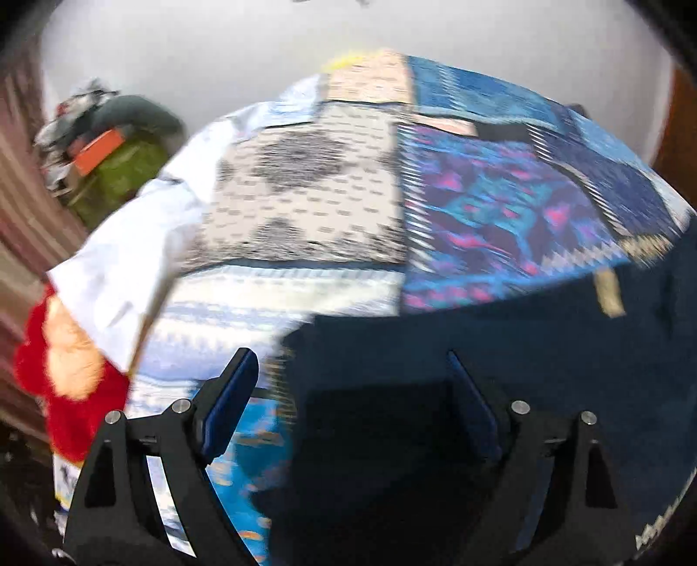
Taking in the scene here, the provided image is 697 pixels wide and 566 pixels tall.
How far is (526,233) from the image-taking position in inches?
7.28

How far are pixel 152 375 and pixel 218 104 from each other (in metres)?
1.25

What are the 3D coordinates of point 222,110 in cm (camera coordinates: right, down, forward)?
(-58.7, -79.3, 96.2)

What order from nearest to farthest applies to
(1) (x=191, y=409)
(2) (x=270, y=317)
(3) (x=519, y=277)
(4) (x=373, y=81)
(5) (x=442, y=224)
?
(1) (x=191, y=409)
(3) (x=519, y=277)
(2) (x=270, y=317)
(5) (x=442, y=224)
(4) (x=373, y=81)

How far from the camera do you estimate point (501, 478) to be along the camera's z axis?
0.04 metres

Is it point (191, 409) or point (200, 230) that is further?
point (200, 230)

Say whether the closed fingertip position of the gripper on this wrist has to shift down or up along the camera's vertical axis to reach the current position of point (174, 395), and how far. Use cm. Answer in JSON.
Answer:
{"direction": "down", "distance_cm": 5.0}

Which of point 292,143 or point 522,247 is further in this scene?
point 292,143

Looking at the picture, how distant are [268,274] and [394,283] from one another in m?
0.10

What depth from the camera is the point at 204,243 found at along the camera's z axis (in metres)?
0.26

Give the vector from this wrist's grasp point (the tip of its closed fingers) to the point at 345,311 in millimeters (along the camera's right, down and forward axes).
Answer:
(-2, -13, 55)

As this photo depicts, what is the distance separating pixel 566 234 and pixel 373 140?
230 millimetres

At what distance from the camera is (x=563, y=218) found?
172 mm

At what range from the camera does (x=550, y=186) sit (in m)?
0.20

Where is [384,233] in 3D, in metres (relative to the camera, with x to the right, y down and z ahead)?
(0.030, -0.040, 0.224)

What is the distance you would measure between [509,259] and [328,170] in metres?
0.20

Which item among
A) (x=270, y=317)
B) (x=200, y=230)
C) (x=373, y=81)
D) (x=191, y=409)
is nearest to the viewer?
(x=191, y=409)

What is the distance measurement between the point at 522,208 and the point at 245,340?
26.0 centimetres

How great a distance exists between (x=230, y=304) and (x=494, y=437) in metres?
0.20

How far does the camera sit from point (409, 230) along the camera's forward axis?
22.4 centimetres

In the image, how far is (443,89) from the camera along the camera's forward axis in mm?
315

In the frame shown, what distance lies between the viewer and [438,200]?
249mm

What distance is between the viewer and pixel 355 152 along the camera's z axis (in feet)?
0.91

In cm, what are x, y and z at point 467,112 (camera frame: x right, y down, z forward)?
(17.3, -24.6, 30.7)

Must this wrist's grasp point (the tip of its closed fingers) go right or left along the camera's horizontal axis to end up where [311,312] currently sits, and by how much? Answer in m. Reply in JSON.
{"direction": "left", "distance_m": 0.027}

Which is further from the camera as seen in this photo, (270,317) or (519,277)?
(270,317)

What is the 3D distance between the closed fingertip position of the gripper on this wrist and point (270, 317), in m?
0.09
